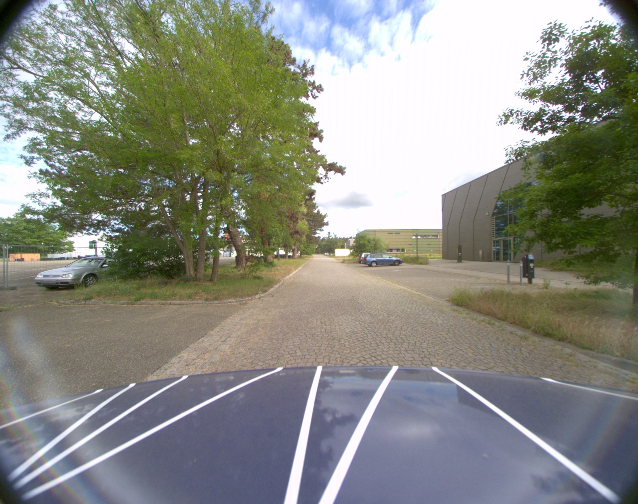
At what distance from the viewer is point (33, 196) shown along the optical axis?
283 inches

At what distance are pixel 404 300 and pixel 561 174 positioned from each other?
512 centimetres

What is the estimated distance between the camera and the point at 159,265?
9903 millimetres

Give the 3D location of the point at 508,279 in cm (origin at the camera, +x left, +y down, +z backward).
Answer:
(-1047, 137, -1244)

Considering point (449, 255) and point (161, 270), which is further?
point (449, 255)

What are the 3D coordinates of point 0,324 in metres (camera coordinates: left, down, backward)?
(8.01, 1.75, -5.62)

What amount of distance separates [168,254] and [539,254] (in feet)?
42.3

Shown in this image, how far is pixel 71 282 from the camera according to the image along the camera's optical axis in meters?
9.45

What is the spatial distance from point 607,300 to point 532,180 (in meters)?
4.66

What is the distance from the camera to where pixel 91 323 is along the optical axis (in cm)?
555

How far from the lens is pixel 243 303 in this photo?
758cm

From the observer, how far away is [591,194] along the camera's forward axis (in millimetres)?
4917

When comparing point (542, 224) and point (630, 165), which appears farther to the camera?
point (542, 224)

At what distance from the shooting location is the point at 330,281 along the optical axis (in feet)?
42.1

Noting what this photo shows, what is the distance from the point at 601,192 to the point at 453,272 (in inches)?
508

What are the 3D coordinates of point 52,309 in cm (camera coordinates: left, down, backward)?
(842, 174, -705)

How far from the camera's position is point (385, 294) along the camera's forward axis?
917cm

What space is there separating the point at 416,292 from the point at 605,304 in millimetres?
5209

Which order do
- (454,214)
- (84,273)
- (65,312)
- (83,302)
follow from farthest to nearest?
(454,214) > (84,273) > (83,302) > (65,312)

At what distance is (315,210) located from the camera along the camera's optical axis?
47386 millimetres

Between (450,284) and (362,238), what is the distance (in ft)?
84.2

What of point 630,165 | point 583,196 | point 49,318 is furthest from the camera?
point 49,318

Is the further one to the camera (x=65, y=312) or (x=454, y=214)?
(x=454, y=214)
